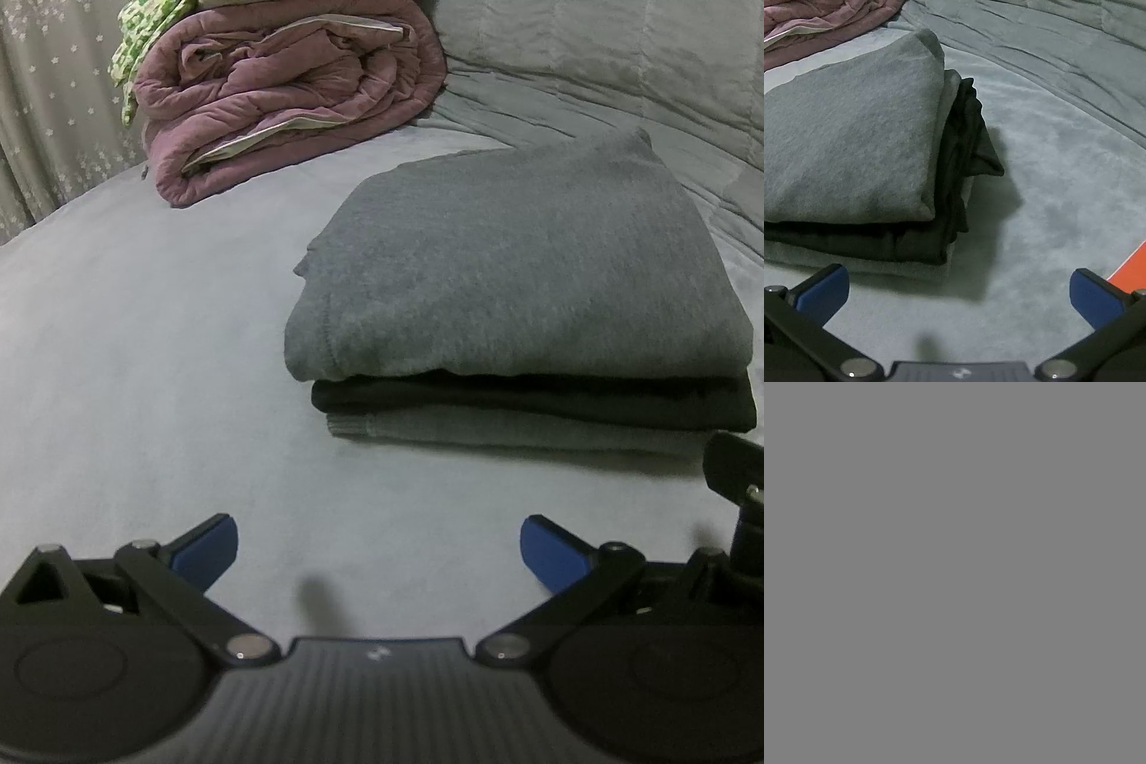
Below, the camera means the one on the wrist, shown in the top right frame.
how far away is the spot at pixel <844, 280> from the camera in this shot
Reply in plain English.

Approximately 12.1 centimeters.

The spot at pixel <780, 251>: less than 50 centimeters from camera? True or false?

true

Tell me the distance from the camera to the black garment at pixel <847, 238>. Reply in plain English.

Approximately 18.6 centimeters.

